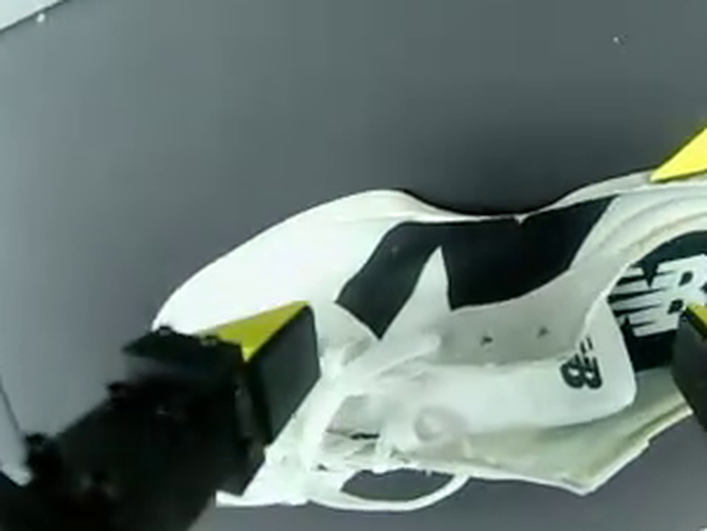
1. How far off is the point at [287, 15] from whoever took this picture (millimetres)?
216
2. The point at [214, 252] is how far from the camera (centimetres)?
24.9
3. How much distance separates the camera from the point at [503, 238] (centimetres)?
15.9
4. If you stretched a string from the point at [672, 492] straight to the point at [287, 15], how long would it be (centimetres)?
34.4
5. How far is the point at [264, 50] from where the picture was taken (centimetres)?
22.2
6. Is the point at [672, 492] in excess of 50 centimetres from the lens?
No.
